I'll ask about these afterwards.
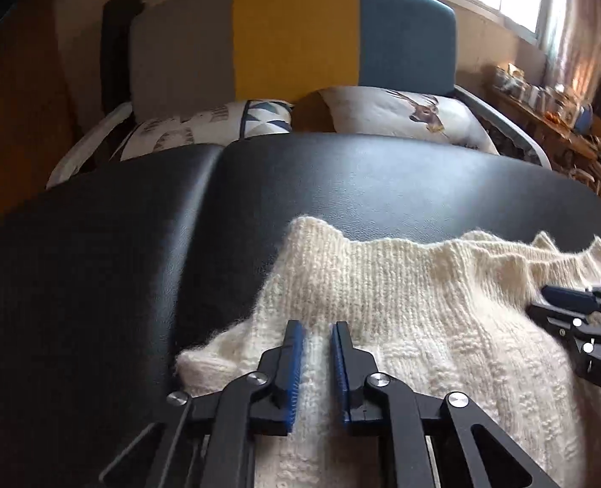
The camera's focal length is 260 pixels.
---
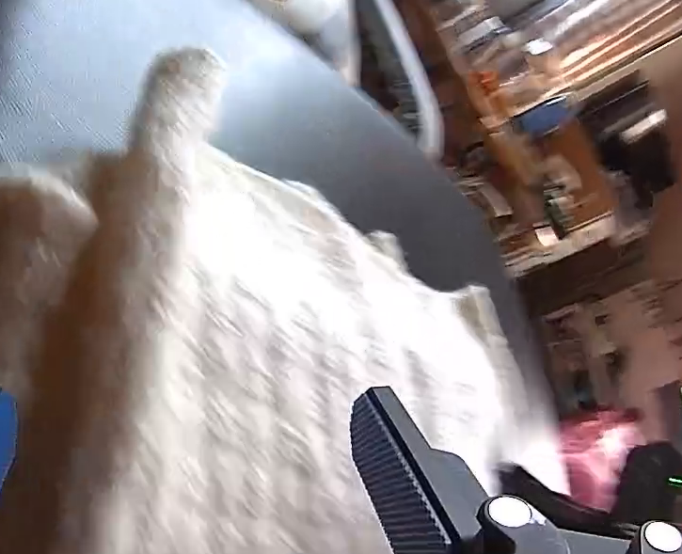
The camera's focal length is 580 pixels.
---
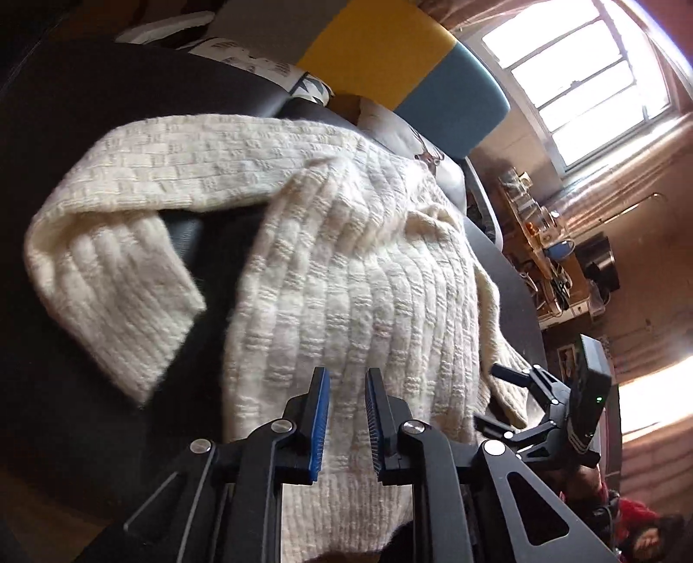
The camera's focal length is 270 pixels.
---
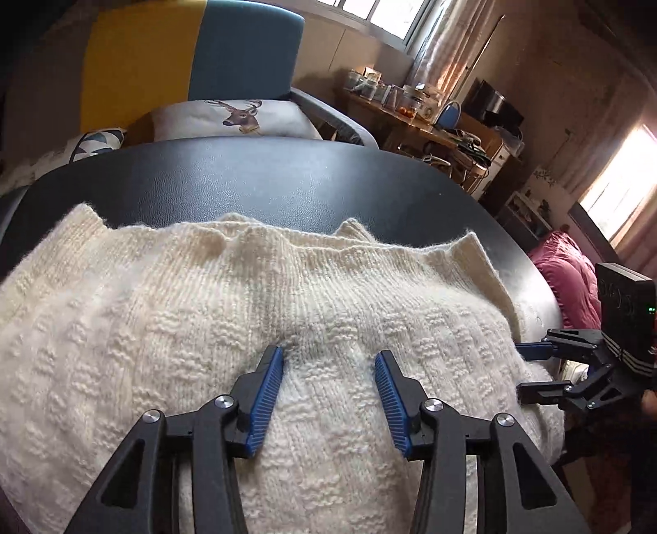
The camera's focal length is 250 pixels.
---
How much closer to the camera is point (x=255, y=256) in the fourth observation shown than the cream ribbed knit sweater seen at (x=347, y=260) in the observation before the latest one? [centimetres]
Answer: 3.5 centimeters
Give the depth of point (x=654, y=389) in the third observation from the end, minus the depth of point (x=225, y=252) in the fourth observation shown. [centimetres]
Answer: 263.0 centimeters
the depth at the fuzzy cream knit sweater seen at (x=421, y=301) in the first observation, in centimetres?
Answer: 13.0 centimeters
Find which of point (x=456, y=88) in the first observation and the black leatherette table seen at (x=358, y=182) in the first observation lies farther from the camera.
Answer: point (x=456, y=88) in the first observation
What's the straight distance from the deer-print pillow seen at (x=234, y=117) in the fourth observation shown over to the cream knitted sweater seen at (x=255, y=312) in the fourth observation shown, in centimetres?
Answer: 66.9 centimeters
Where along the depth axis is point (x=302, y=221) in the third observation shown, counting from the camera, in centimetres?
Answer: 16.8 centimeters
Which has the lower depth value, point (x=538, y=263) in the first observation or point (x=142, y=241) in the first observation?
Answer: point (x=538, y=263) in the first observation
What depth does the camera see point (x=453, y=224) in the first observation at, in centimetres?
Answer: 21.5 centimeters
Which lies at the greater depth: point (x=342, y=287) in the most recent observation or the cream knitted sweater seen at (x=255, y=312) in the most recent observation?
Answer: point (x=342, y=287) in the most recent observation
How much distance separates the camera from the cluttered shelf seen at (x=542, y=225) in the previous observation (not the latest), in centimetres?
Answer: 116.4 centimeters
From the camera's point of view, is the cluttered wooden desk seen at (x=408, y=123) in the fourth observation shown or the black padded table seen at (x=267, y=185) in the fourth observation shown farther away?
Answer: the cluttered wooden desk
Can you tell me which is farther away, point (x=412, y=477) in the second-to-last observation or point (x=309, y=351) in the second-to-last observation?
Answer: point (x=309, y=351) in the second-to-last observation
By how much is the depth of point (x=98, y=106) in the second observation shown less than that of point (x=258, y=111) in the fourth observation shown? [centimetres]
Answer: 33.6 centimeters
